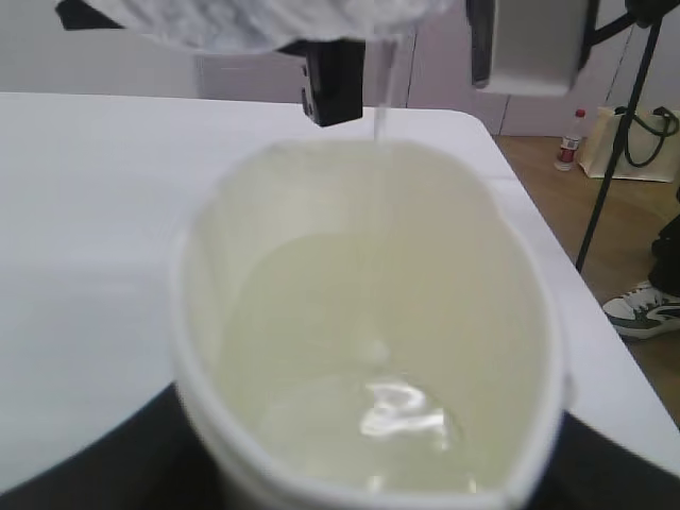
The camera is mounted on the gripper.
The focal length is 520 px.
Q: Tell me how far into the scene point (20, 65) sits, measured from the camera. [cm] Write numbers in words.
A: seventy-six centimetres
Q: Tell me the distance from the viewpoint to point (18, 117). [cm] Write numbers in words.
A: forty-four centimetres
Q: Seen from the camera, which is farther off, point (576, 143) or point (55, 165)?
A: point (576, 143)
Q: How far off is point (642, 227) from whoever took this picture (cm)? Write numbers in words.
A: one hundred fifty-five centimetres
